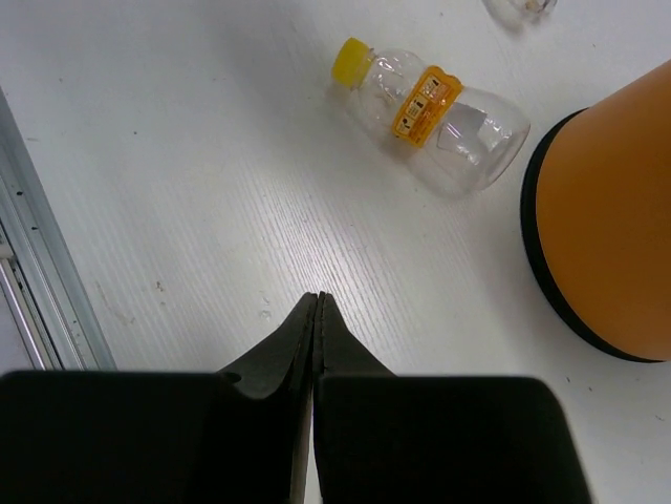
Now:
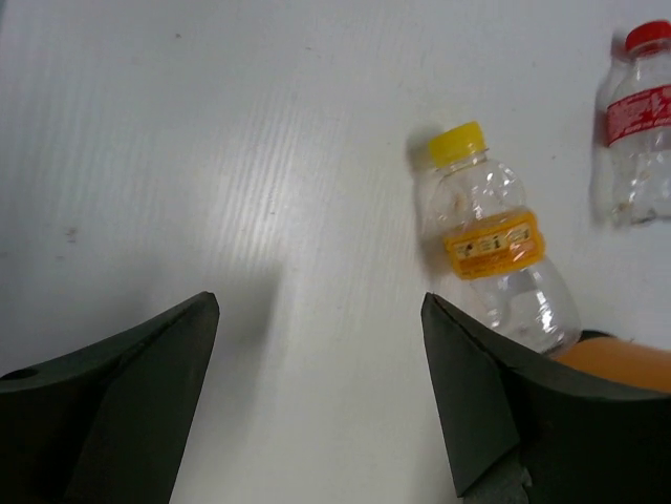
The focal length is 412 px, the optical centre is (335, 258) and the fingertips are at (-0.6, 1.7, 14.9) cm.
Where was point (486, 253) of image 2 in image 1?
[418, 115]
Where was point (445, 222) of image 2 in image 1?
[383, 118]
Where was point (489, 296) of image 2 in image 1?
[457, 147]
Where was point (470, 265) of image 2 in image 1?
[415, 132]
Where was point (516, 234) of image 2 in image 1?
[427, 88]
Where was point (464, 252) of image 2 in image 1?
[405, 127]
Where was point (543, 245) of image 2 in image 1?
[457, 80]
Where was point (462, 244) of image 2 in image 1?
[400, 122]
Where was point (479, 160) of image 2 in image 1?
[372, 59]
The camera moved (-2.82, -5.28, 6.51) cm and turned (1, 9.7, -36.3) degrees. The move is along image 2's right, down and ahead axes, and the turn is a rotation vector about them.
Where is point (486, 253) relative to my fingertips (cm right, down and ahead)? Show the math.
Match in image 1: (418, 115)
Lens distortion: small
Without the rotation = (418, 115) rotated by (-1, -9.7, 36.3) degrees = (415, 180)
Parallax in y = 180 - 253 = -73 px
Pixels from centre = 180 - 258 = -78 px
Depth = (focal length × move down - pixels from centre × move ahead) / parallax = (412 × (-5.28) - (-78) × 6.51) / (-73) = (-2175.36 - (-507.78)) / (-73) = -1667.58 / (-73) = 22.8 cm
Right of the camera = (x - centre x) × depth / focal length = (486 - 335) × 22.8 / 412 = 8.4 cm
Down from the camera = (y - centre y) × depth / focal length = (253 - 258) × 22.8 / 412 = -0.3 cm
From the fingertips = (right, down, depth) - fingertips = (8.4, -0.3, 22.8) - (-0.6, 1.7, 14.9) = (9.0, -2.0, 7.9) cm
Between the fingers? no
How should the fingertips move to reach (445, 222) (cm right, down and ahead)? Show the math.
Match in image 1: (383, 118)
Lens distortion: small
Without the rotation = (383, 118) rotated by (-1, -9.7, 36.3) degrees = (387, 161)
Parallax in y = 161 - 222 = -61 px
Pixels from centre = 161 - 258 = -97 px
Depth = (focal length × move down - pixels from centre × move ahead) / parallax = (412 × (-5.28) - (-97) × 6.51) / (-61) = (-2175.36 - (-631.47)) / (-61) = -1543.89 / (-61) = 25.3 cm
Right of the camera = (x - centre x) × depth / focal length = (445 - 335) × 25.3 / 412 = 6.8 cm
Down from the camera = (y - centre y) × depth / focal length = (222 - 258) × 25.3 / 412 = -2.2 cm
From the fingertips = (right, down, depth) - fingertips = (6.8, -2.2, 25.3) - (-0.6, 1.7, 14.9) = (7.4, -3.9, 10.4) cm
Between the fingers? no
